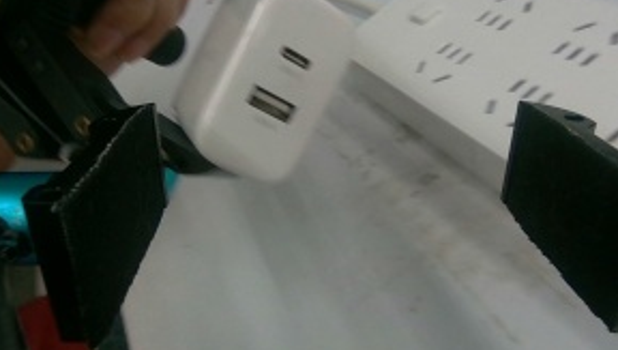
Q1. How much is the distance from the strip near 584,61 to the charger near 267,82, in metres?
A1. roughly 0.139 metres

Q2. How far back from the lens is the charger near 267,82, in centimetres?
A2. Close to 11.6 centimetres.

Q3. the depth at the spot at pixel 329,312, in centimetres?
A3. 19.9 centimetres from the camera.

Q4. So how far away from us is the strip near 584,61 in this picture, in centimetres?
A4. It's 18.4 centimetres away.

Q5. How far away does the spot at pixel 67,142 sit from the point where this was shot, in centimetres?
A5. Maybe 14.2 centimetres.

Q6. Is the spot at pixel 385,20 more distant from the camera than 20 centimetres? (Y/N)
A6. Y.

